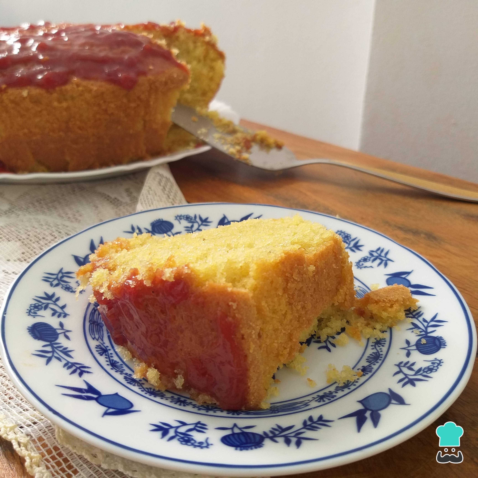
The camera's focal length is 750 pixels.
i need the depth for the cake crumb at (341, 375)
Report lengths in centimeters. ~28.4 cm
